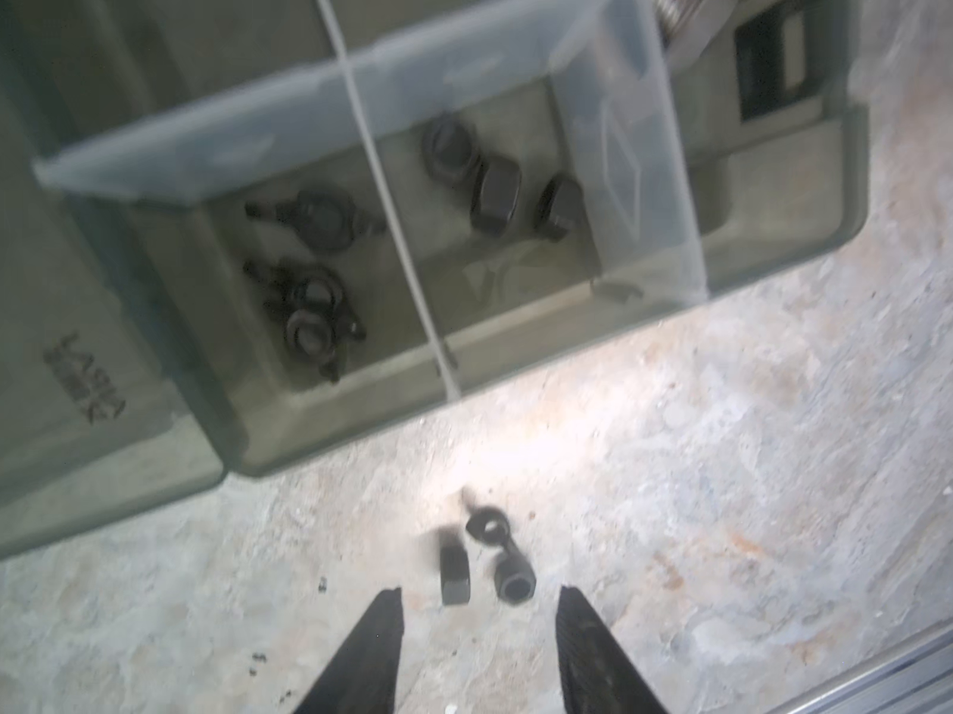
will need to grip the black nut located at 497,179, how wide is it around 1.4cm
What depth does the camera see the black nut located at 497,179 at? around 12.4cm
